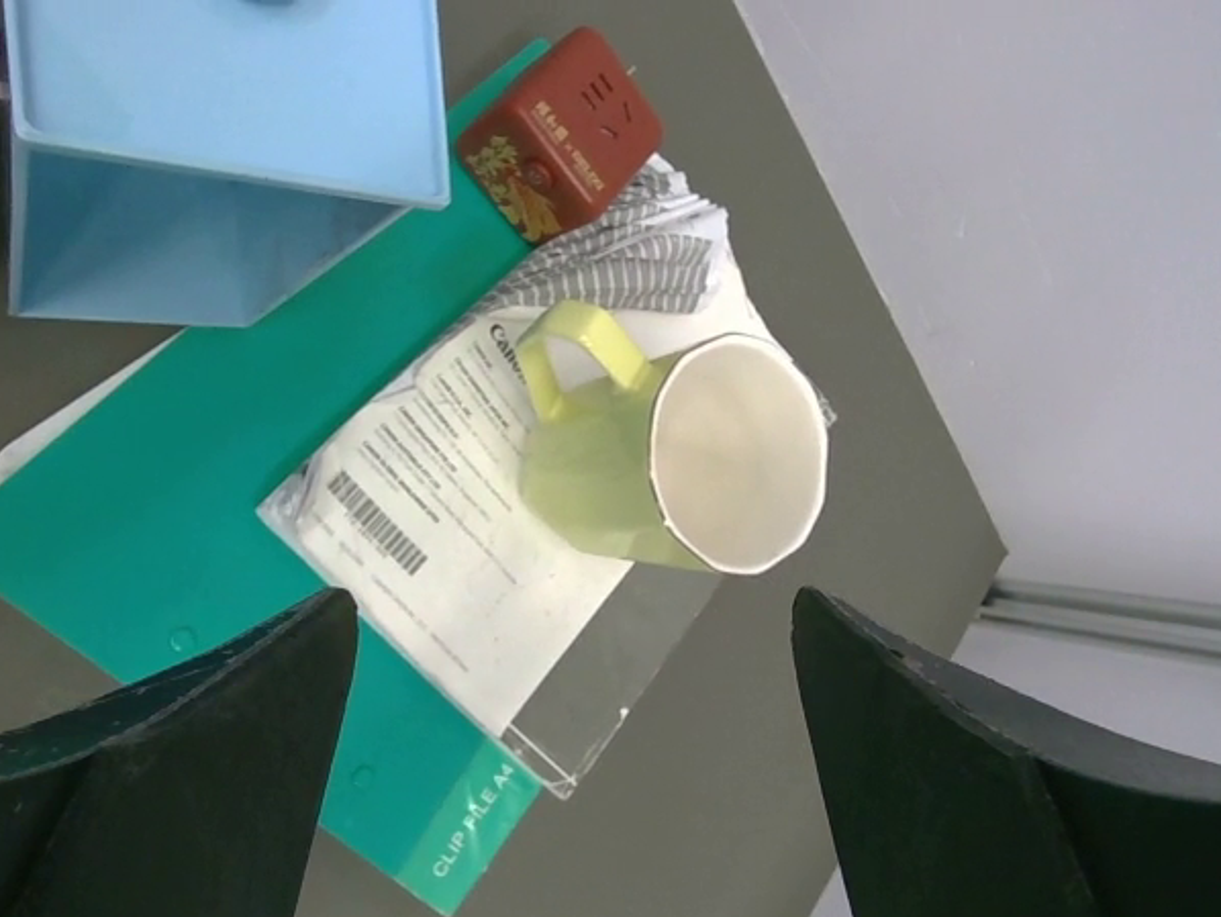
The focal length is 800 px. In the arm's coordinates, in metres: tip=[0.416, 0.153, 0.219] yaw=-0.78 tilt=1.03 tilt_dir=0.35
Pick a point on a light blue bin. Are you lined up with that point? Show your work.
Light blue bin: at (213, 148)
Spot straight below the gripper: (283, 555)
Offset right in the image ≈ -0.058 m
Offset up in the image ≈ 0.079 m
Image right, in the arm's axes = (cos(yaw), sin(yaw)) = (cos(-0.78), sin(-0.78)) = (0.711, -0.703)
Image up, in the arm's axes = (-sin(yaw), cos(yaw)) = (0.703, 0.711)
Move = offset right · image right + offset up · image up = -0.058 · (0.711, -0.703) + 0.079 · (0.703, 0.711) = (0.014, 0.097) m
Target = tip + move = (0.416, 0.153) + (0.014, 0.097) = (0.430, 0.250) m
Distance to move = √(0.014² + 0.097²) = 0.098 m
Lined up (within 0.02 m)? 0.098 ≥ 0.02, so no
